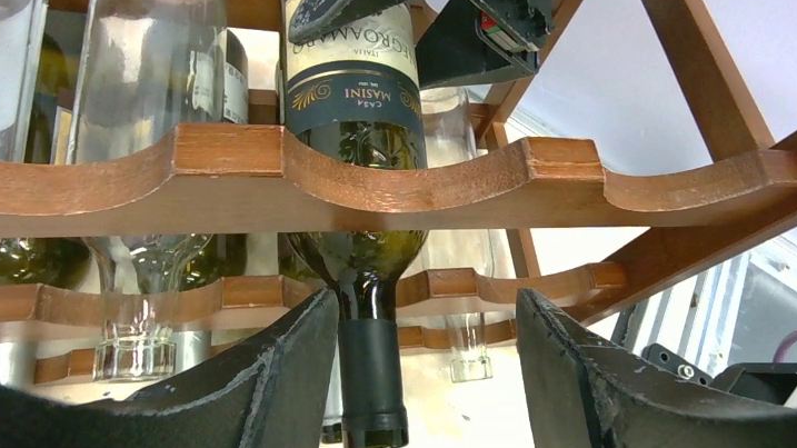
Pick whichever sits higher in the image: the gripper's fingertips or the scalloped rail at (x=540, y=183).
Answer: The scalloped rail at (x=540, y=183)
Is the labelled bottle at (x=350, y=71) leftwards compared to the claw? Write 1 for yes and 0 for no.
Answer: 1
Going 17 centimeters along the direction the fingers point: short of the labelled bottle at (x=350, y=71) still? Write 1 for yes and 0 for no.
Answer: 0
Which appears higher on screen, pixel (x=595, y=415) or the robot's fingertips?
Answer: The robot's fingertips
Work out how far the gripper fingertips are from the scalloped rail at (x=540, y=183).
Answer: Around 5.0 centimeters
